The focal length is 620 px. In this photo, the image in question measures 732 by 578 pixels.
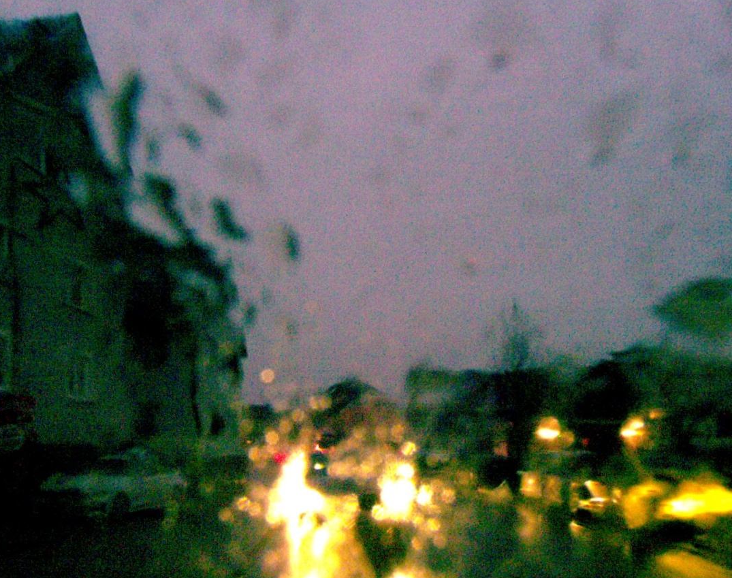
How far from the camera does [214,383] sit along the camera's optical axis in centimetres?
2547

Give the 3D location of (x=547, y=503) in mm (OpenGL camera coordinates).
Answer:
(4919, -5728, -16157)

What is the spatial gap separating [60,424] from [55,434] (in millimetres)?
309

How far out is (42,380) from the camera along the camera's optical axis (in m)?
13.6

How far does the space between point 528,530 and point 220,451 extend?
16.3 m

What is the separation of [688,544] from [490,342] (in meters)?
13.0

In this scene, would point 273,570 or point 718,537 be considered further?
point 718,537

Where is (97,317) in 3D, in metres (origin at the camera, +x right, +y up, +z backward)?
(-7.12, -0.77, -16.51)

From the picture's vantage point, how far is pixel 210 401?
2457 cm

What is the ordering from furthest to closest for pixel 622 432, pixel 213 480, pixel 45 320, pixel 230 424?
pixel 622 432
pixel 230 424
pixel 213 480
pixel 45 320

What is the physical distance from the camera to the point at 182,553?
9.27 meters

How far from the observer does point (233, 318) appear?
30073 millimetres

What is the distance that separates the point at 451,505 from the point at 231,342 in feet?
49.6

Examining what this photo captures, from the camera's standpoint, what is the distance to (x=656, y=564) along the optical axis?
28.5ft

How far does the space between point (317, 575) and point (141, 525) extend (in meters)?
6.41

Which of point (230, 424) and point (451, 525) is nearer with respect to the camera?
point (451, 525)

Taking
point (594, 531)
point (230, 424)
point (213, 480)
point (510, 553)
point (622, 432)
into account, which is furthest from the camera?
point (622, 432)

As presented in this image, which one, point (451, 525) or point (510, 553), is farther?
point (451, 525)

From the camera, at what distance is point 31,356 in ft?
43.9

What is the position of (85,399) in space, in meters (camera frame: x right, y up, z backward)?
(-7.25, -2.76, -15.52)

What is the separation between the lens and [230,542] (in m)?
10.5

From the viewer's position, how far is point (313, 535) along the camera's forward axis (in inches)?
373

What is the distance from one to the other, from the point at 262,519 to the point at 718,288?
421 inches
